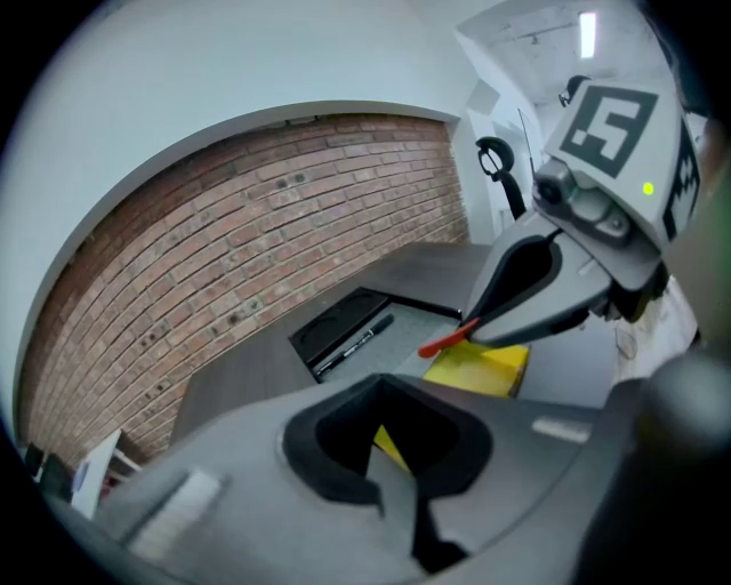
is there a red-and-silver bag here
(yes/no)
no
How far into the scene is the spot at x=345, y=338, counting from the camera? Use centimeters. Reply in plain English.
From the lens, the spot at x=345, y=338 is about 27.1 centimetres away.
